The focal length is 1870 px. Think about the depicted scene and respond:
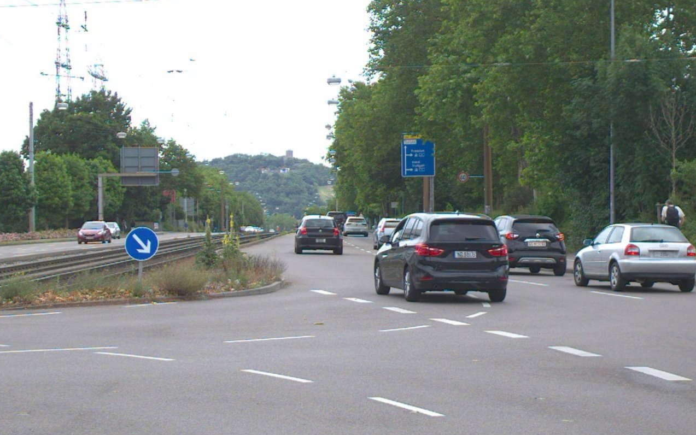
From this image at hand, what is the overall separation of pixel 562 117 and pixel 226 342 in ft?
159

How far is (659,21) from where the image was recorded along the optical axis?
65.8m

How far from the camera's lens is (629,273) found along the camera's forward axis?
3903cm

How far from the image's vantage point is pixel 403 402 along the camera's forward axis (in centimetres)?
1597

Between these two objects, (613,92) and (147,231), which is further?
(613,92)

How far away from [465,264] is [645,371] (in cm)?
1290

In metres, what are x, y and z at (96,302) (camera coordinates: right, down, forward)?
(-4.20, 1.41, 31.28)

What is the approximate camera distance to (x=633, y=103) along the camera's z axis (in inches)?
2465

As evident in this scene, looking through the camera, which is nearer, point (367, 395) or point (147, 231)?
point (367, 395)

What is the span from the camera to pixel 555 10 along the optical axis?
2617 inches

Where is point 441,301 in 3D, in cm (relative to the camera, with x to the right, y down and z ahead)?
(164, 146, 3277)

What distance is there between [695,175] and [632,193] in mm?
8956

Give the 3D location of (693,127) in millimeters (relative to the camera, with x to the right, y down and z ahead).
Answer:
(11605, -3008, 62911)

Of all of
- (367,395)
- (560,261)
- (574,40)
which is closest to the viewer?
(367,395)

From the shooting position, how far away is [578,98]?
70.4m

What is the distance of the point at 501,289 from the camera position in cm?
3276

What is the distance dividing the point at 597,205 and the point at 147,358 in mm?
50440

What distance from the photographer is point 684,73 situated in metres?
62.4

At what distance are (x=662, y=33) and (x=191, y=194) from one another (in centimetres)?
3981

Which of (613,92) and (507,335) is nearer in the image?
(507,335)

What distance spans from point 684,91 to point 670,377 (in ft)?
149

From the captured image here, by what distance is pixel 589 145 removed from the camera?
6920 cm

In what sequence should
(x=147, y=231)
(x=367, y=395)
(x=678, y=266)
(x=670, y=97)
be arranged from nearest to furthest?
1. (x=367, y=395)
2. (x=147, y=231)
3. (x=678, y=266)
4. (x=670, y=97)
